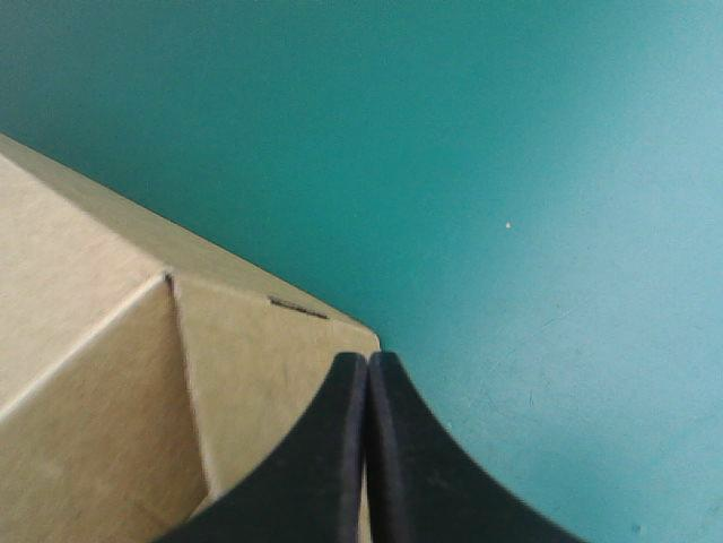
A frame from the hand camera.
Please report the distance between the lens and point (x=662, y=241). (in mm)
Its depth is about 324 mm.
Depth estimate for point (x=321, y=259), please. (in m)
0.393 m from the camera.
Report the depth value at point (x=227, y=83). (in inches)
Close to 18.6 in.
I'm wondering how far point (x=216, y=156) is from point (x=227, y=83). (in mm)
~67 mm
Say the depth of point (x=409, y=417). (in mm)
Looks like 90 mm.
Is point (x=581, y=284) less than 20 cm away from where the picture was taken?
No.
